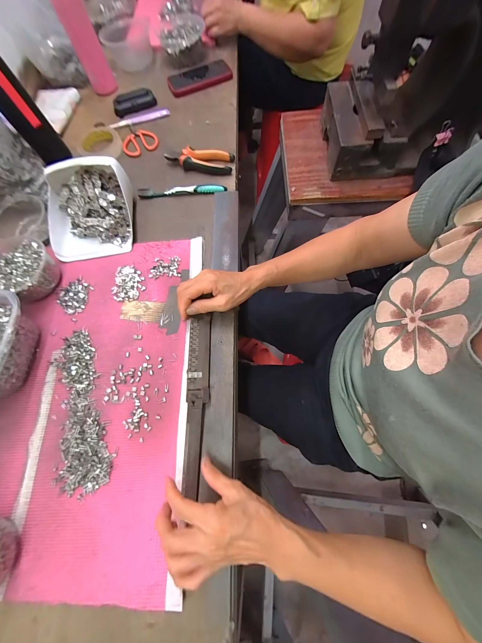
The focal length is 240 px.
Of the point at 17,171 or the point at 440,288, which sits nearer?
the point at 440,288

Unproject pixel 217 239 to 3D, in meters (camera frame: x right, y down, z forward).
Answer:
(-0.046, -0.159, 0.468)

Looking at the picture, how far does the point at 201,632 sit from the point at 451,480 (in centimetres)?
33.2

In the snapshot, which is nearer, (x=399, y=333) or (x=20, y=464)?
(x=399, y=333)

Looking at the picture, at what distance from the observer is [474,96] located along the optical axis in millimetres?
425

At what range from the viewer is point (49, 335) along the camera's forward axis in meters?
0.41

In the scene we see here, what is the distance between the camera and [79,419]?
1.181 ft

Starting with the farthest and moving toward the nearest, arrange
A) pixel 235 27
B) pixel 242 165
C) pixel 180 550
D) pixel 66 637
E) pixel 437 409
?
pixel 242 165 → pixel 235 27 → pixel 66 637 → pixel 180 550 → pixel 437 409

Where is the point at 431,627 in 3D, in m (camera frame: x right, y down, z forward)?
(0.186, 0.297, 0.234)

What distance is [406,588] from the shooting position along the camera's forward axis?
0.805 ft

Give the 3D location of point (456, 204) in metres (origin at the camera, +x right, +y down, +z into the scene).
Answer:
(0.208, -0.113, 0.232)

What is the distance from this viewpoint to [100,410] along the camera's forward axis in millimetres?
364

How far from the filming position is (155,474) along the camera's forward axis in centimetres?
33.0

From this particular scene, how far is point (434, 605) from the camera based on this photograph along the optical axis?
236 millimetres

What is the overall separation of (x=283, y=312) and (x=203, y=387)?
289 mm

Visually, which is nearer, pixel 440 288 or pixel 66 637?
pixel 440 288

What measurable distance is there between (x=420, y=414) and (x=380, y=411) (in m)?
0.06

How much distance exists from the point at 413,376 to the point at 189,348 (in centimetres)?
29.0

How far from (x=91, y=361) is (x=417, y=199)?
51.2 cm

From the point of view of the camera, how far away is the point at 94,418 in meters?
0.36

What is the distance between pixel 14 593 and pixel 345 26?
143.5cm

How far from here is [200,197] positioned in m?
0.51

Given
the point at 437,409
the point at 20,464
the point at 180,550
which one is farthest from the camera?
the point at 20,464
